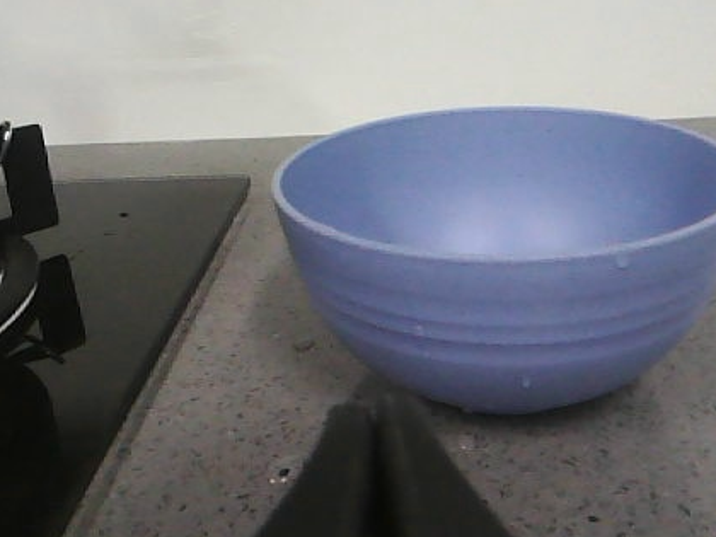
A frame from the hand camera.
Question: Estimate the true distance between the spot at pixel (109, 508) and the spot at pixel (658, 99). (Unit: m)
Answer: 0.485 metres

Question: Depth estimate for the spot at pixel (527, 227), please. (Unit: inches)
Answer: 13.5 inches

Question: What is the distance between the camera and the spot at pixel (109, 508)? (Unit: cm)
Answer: 24.3 centimetres

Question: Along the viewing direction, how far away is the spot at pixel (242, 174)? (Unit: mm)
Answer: 508 millimetres

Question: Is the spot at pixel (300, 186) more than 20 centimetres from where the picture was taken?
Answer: yes

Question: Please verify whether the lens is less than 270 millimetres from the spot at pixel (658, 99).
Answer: no

